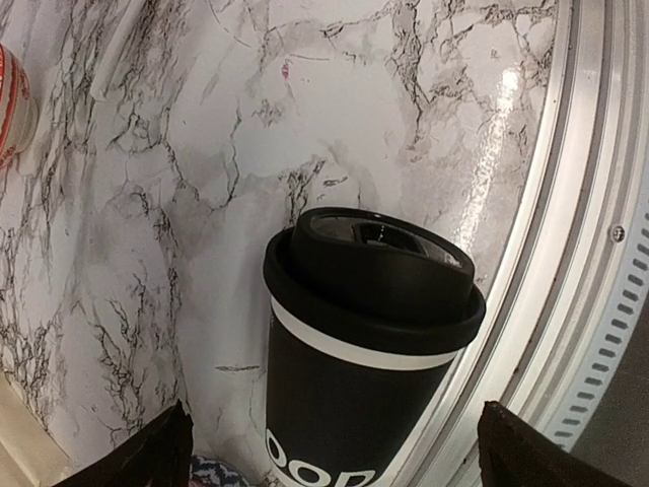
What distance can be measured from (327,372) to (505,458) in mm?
62

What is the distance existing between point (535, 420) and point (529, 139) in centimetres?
18.0

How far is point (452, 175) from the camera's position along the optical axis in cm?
17.1

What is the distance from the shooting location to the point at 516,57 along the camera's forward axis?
0.519 feet

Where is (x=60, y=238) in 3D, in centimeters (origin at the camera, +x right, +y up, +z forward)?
(-20.2, 0.9, 20.1)

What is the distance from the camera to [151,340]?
0.20m

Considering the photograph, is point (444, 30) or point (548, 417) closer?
point (444, 30)

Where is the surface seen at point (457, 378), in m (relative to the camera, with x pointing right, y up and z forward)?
(0.075, -0.076, 0.185)

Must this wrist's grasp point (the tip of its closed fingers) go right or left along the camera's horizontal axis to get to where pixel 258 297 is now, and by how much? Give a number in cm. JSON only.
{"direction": "left", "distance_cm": 4.2}

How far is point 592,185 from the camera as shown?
164 millimetres

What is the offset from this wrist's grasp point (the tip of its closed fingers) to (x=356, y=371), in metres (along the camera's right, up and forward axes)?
(0.007, 0.015, 0.011)

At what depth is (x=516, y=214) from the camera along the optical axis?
6.71 inches

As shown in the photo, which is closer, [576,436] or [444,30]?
[444,30]

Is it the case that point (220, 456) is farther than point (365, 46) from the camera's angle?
Yes

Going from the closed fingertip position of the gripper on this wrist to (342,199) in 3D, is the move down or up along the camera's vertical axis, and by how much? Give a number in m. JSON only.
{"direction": "up", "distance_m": 0.080}

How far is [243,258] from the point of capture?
187mm

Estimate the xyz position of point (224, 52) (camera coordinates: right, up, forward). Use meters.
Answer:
(-0.064, 0.118, 0.175)

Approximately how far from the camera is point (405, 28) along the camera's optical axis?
0.16 meters

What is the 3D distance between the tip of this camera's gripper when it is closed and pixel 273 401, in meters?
0.04

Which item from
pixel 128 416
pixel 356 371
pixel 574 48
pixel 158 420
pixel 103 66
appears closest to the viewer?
pixel 158 420

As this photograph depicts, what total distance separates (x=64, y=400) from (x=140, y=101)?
0.26 m

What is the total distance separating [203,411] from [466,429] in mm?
174

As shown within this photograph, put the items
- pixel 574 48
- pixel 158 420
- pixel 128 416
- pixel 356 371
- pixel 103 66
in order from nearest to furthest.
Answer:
1. pixel 158 420
2. pixel 356 371
3. pixel 574 48
4. pixel 103 66
5. pixel 128 416

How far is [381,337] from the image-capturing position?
0.324ft

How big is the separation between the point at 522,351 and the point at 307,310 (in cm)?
15.1

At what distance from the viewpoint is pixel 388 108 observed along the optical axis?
170 mm

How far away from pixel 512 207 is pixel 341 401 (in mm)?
136
